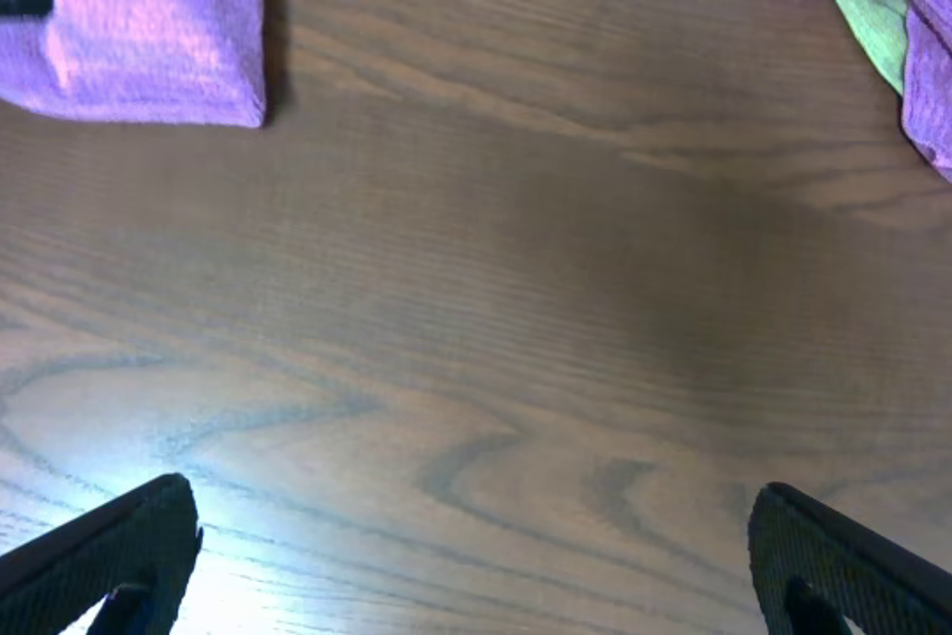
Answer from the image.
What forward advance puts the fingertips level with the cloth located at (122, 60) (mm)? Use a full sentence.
The fingertips would come level with the cloth located at (122, 60) after a forward move of 258mm.
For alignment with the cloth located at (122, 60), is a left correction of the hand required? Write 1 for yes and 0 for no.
1
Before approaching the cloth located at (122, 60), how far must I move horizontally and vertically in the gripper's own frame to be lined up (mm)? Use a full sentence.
The sideways and vertical offset from the gripper's axis to the cloth located at (122, 60) is 185mm left and 69mm up.
